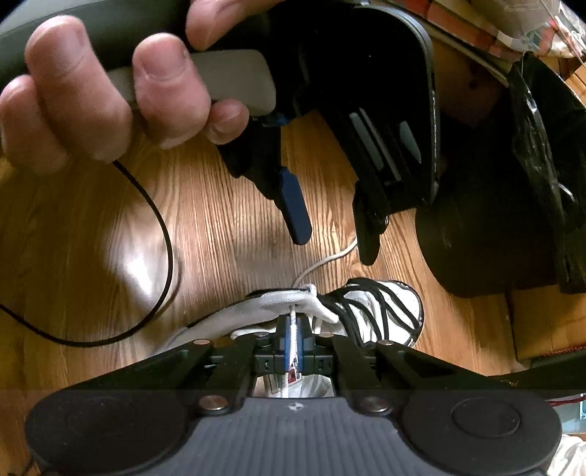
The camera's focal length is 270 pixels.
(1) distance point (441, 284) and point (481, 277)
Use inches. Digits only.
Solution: 2.9
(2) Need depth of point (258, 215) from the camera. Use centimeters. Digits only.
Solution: 31.0
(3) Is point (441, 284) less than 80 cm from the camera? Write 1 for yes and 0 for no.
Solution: 1
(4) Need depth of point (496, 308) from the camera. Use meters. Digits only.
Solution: 0.408
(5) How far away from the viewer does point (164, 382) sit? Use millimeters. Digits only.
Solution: 63
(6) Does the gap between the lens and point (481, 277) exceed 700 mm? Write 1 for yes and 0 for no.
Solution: 0
